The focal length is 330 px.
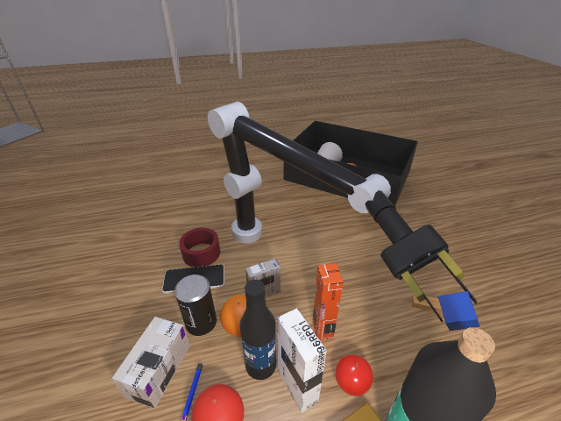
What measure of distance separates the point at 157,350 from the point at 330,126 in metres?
0.954

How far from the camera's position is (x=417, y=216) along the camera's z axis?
0.989 meters

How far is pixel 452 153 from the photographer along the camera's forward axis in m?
1.293

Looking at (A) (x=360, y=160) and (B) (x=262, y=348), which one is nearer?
(B) (x=262, y=348)

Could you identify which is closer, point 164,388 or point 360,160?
point 164,388

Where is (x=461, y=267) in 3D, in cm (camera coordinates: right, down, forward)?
(45.7, 14.3, 82.8)

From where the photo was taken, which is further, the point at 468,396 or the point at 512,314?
the point at 512,314

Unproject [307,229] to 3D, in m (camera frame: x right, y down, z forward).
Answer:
(0.077, 0.054, 0.943)

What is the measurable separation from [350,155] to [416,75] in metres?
1.231

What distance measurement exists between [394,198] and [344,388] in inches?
23.13

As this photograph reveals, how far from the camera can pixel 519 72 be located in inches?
85.20

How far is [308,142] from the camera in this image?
124.8 centimetres

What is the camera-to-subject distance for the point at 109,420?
1.834 feet

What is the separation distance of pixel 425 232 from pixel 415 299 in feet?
0.708

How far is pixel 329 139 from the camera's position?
1.266 m

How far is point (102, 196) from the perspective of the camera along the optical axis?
42.24 inches

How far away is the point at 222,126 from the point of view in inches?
28.01
